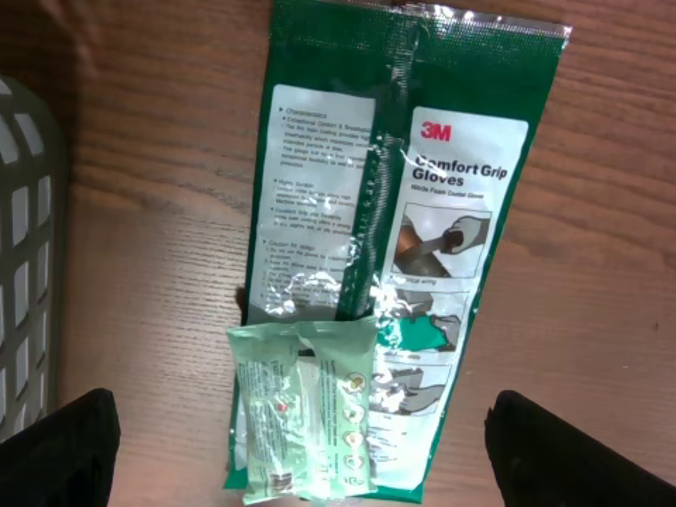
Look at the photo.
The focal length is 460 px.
Input: sideways and vertical correction to aim the gripper at the barcode? Give it in m.
Output: left: 0.010, then down: 0.173
Input: Hey, is the packet seen at (303,359) within 0.3 m of your fingertips right now?
Output: Yes
Input: Would moving the gripper 0.3 m in its pointing direction leave it still before the barcode?
Output: No
